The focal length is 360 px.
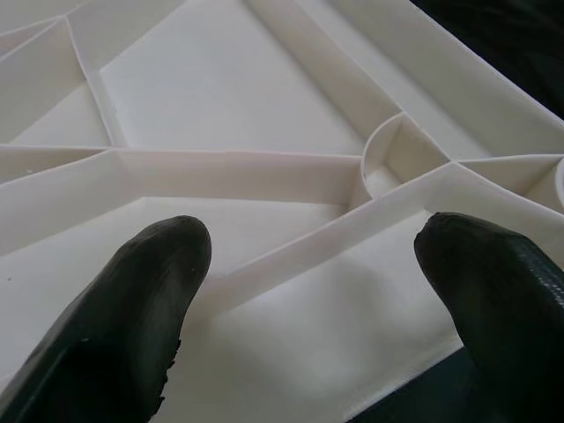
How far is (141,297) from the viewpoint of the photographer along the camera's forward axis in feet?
0.211

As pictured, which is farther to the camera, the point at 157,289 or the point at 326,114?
the point at 326,114

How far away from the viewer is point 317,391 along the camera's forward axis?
11.2 cm

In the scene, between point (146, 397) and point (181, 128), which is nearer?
point (146, 397)

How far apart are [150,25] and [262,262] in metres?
0.181

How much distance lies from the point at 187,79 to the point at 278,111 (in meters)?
0.058

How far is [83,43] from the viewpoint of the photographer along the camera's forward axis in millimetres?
193

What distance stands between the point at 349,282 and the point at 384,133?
0.063 metres

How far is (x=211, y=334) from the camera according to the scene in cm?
12.2

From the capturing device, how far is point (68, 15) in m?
0.183

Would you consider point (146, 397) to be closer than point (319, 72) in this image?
Yes

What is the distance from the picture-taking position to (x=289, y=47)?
205mm

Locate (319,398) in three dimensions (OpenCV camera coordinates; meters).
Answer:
(0.010, 0.059, 0.111)

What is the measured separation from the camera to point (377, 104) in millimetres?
160

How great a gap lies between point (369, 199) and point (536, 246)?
0.064 m

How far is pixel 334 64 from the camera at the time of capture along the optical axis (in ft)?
0.589

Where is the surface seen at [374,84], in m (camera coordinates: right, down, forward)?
(0.039, -0.055, 0.160)

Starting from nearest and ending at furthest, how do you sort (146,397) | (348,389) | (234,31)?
(146,397) < (348,389) < (234,31)

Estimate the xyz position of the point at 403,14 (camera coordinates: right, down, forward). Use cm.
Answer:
(6.0, -10.0, 18.6)

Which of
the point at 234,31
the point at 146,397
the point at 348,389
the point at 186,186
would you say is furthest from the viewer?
the point at 234,31

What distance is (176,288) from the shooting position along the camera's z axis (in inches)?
2.97

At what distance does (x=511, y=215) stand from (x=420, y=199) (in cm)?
2.9

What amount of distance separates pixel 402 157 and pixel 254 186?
63 millimetres
